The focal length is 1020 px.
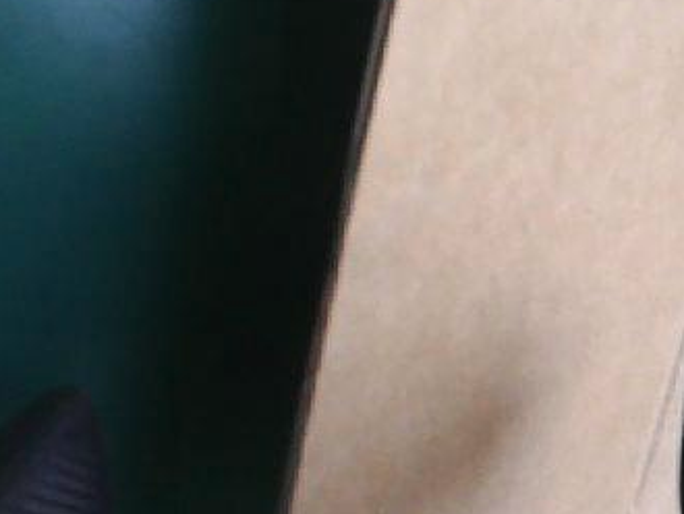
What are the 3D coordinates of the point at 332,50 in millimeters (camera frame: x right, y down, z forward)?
(-1, -28, 139)

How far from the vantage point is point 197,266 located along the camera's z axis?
0.473ft

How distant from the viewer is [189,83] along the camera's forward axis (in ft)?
0.44

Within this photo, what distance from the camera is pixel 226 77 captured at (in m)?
0.14

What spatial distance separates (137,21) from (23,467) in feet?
0.19

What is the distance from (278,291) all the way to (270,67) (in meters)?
0.03

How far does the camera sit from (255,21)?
0.13 m

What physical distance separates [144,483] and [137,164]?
48mm

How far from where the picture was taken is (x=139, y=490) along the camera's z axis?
0.15 meters

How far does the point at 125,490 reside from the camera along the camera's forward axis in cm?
15.3

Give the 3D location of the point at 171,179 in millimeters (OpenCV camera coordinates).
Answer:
(-23, -11, 138)

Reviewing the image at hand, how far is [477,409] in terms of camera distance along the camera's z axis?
131mm

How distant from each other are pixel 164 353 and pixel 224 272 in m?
0.01

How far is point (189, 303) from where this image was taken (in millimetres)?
146

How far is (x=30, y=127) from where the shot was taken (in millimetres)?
129

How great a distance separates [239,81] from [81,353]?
43mm

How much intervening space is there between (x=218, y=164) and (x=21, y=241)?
0.03m

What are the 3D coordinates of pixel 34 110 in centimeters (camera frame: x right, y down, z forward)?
(-3.8, -1.8, 12.8)
